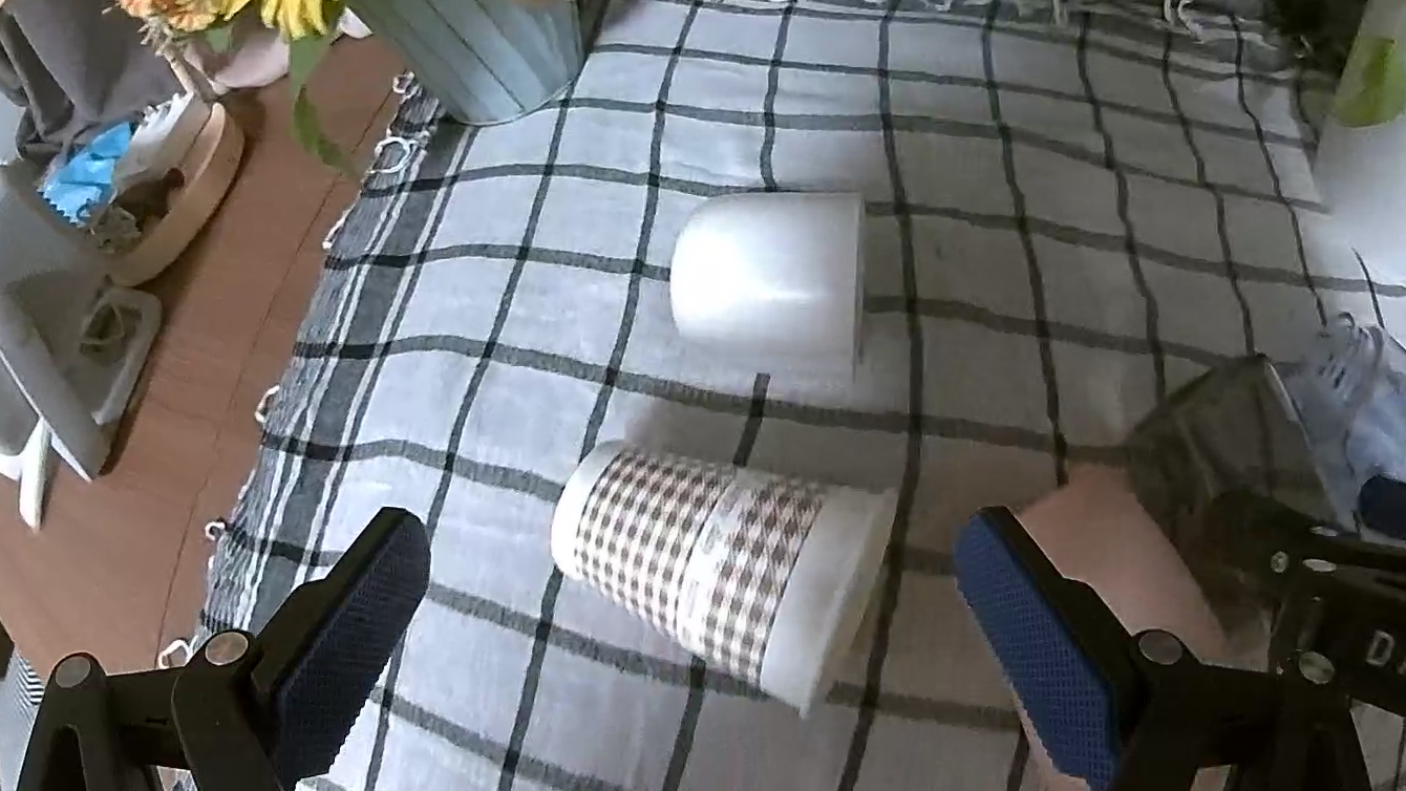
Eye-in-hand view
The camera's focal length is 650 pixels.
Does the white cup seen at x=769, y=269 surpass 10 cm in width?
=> No
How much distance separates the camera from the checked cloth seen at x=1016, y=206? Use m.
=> Its depth is about 0.270 m.
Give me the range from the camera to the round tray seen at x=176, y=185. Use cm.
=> It's roughly 37.4 cm from the lens.
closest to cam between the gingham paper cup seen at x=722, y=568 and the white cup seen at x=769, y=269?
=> That would be the gingham paper cup.
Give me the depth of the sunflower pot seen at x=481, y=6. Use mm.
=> Somewhere near 277 mm.
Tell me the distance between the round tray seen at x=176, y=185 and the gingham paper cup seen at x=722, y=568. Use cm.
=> 49.2 cm
